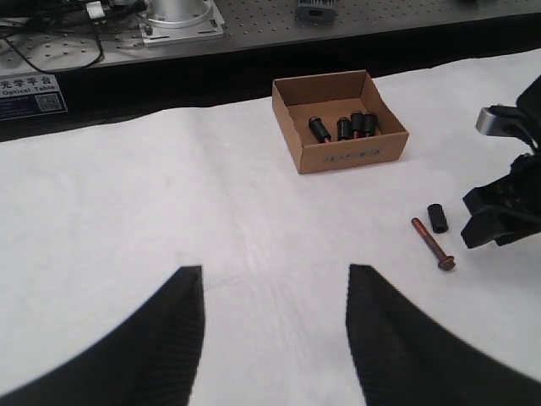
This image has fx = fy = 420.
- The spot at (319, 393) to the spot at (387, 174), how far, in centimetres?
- 30.6 cm
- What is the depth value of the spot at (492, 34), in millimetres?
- 805 mm
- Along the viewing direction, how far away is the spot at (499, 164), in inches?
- 24.0 in
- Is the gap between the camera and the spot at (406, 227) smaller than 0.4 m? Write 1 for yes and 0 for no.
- 0
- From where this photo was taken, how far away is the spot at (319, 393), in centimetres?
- 40.1 cm
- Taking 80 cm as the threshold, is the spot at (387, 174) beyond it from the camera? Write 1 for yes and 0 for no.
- 0
